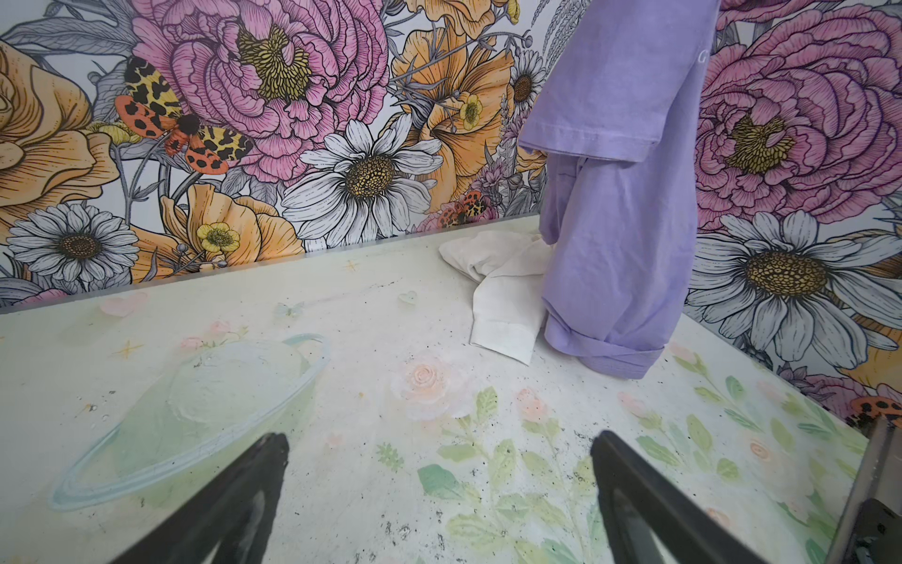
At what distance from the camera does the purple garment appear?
33.2 cm
